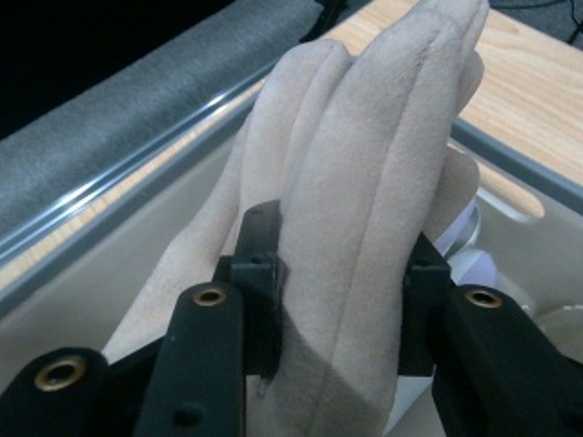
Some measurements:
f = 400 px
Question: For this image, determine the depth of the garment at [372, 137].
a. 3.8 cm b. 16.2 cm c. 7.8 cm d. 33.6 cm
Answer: c

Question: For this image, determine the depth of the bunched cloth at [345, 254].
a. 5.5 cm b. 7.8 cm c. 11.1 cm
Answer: b

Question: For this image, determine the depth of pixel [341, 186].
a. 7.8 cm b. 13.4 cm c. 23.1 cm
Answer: a

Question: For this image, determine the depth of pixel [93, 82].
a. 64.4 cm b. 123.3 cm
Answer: b

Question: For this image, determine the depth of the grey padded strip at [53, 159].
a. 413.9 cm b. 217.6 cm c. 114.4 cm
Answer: c

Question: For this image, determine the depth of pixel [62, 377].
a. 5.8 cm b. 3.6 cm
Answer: a

